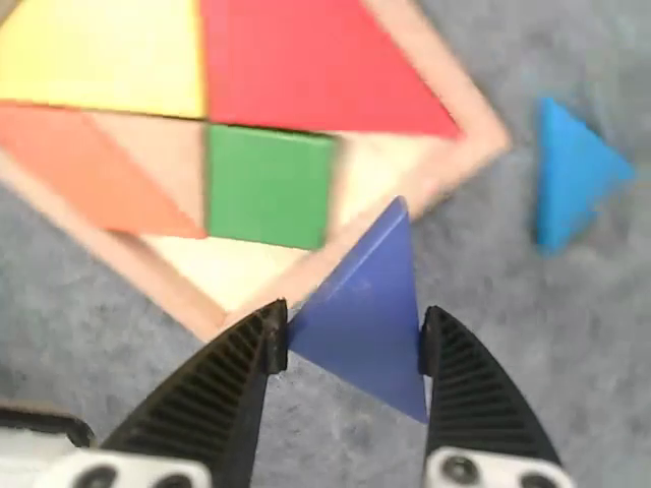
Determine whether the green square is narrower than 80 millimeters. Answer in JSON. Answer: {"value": true}
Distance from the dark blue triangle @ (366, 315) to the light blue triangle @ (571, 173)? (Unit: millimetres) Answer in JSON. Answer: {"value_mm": 77}
